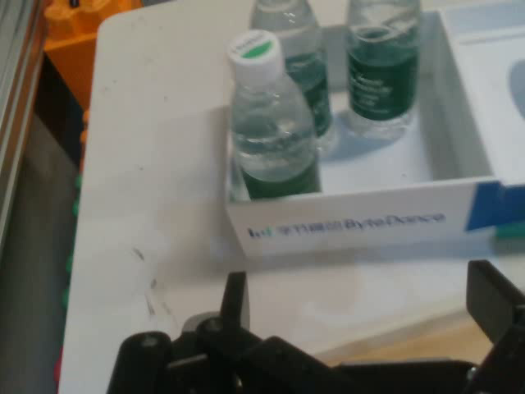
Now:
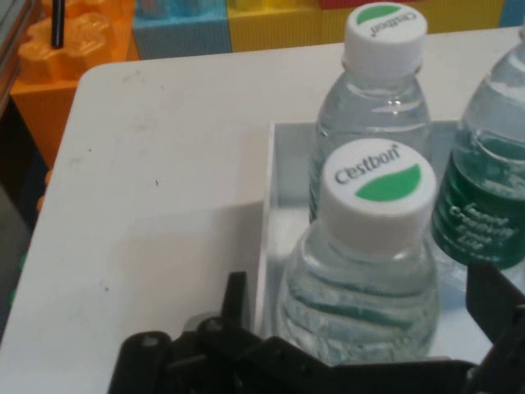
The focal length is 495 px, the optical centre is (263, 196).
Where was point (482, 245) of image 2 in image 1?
[375, 102]
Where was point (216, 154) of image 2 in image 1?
[206, 72]
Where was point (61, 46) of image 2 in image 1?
[78, 5]
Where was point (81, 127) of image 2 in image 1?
[105, 65]
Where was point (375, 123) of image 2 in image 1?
[280, 26]
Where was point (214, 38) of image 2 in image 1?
out of view
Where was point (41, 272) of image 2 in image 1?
[95, 164]
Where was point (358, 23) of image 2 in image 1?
out of view
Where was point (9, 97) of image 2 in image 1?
[44, 54]
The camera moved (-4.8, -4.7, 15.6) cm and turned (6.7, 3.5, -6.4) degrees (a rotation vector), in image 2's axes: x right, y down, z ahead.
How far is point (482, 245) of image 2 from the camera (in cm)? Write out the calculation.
In image 1: (375, 102)
Lens distortion: small
With the camera's turn undone = (375, 102) rotated by (-6.7, -3.5, 6.4) degrees = (349, 173)
Shift in x = 349 - 482 = -133 px
Pixels from centre = 349 - 263 = 86 px
Depth = (focal length * move right - pixels from centre * move ahead) / shift = (495 * (-4.8) - 86 * 15.6) / (-133) = (-2376 - 1341.6) / (-133) = -3717.6 / (-133) = 28.0 cm
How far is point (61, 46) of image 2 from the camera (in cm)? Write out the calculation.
In image 1: (78, 5)
Lens distortion: small
With the camera's turn undone = (78, 5) rotated by (-6.7, -3.5, 6.4) degrees = (70, 45)
Shift in x = 70 - 61 = 9 px, too small to triangulate
Depth by eye ~ 69.1 cm
